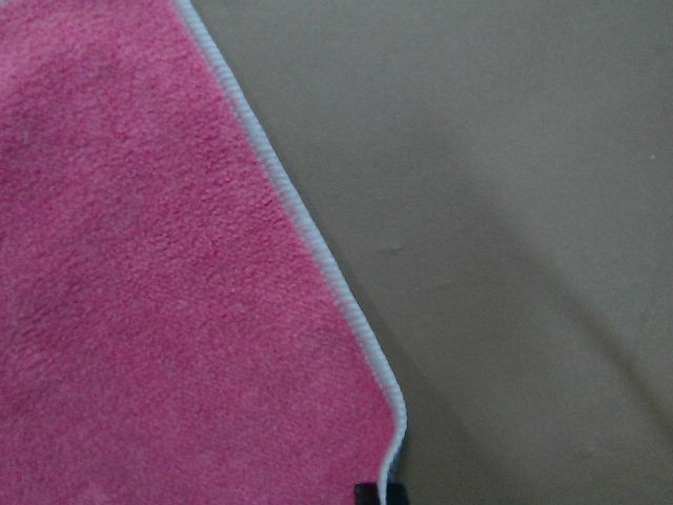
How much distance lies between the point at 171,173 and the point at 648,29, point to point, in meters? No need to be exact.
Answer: Roughly 0.17 m in a straight line.
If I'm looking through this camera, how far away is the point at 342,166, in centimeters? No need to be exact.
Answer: It's 17 cm away.
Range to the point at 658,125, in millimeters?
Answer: About 159 mm.
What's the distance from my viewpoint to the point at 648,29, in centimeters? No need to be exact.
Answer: About 16 cm from the camera.
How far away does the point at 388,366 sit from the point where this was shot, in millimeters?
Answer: It's roughly 163 mm from the lens.
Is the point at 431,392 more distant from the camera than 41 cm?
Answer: No
